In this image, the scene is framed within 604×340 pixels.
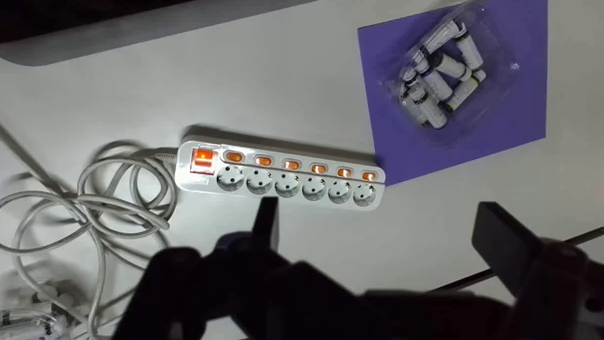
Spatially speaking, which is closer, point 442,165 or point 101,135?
point 101,135

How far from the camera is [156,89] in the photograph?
496mm

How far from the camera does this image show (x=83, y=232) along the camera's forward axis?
508 millimetres

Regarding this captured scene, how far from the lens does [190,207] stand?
55.6cm

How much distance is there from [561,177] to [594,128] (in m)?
0.109

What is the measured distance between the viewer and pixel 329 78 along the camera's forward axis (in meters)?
0.543

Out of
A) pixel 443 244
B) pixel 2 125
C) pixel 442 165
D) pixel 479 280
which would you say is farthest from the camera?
pixel 479 280

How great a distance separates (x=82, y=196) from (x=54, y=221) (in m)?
0.073

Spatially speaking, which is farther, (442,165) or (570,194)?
(570,194)

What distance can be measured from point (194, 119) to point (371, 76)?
27.0cm

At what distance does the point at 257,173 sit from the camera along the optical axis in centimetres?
53.6

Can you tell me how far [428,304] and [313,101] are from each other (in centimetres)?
47.7

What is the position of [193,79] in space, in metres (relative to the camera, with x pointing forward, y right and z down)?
(0.503, -0.147, -0.124)

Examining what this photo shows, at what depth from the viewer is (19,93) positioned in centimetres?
46.4

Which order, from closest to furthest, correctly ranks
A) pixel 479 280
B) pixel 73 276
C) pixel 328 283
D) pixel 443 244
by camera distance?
1. pixel 328 283
2. pixel 73 276
3. pixel 443 244
4. pixel 479 280

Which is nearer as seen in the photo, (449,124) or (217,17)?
(217,17)

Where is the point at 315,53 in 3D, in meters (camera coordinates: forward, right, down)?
(0.528, 0.020, -0.168)

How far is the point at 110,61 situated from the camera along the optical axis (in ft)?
1.557

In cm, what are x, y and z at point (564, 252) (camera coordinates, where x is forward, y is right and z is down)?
(11.3, 8.3, 2.6)

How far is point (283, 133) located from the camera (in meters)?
0.554

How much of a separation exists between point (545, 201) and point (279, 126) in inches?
22.12

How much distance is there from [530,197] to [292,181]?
0.487 meters

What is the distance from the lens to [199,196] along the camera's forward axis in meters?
0.554
